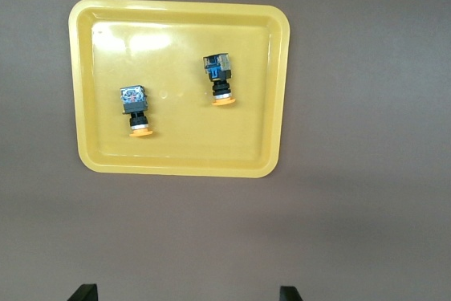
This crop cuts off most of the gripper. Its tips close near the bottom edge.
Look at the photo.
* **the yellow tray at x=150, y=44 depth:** 49.6 centimeters
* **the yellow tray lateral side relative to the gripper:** Left
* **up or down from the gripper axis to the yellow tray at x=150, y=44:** Up
